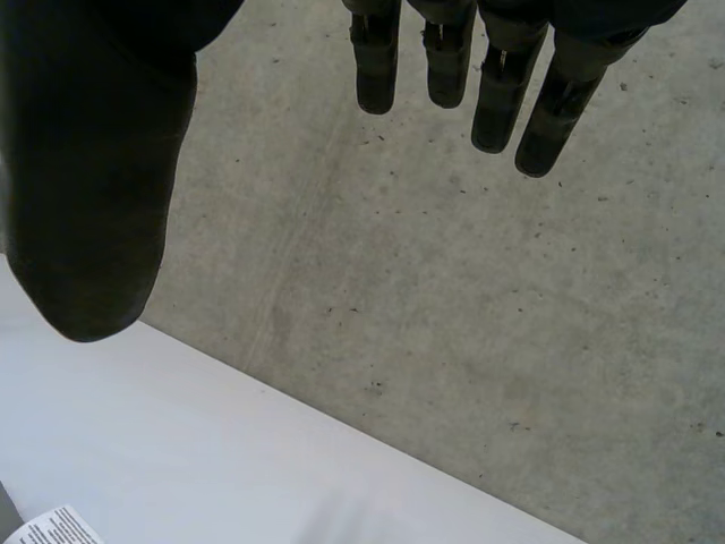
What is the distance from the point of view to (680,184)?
0.577 metres

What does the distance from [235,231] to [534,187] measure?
0.463 metres

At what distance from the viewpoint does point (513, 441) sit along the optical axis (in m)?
0.632

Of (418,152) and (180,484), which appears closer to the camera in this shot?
(180,484)

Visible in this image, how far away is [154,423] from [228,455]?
93 millimetres

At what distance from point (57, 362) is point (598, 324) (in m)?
0.713

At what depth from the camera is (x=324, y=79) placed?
27.25 inches

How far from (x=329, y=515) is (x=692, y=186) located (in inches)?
23.79

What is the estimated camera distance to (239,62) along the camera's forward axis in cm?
72.6

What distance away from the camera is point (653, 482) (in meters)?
0.591

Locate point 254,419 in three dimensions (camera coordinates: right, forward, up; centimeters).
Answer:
(-14.0, 59.9, -20.4)

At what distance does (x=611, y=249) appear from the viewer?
59.9cm

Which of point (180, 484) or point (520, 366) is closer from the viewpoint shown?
point (180, 484)

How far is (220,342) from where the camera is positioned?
73.6cm

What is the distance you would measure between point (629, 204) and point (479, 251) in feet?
0.668

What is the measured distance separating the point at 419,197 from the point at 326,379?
0.312 metres

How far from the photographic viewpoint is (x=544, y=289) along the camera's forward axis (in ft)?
2.034

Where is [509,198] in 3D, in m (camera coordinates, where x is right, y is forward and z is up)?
(0.213, 0.629, 0.098)

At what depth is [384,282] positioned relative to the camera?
26.51 inches

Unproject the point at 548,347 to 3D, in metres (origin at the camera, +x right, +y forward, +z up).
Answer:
(0.265, 0.620, -0.110)
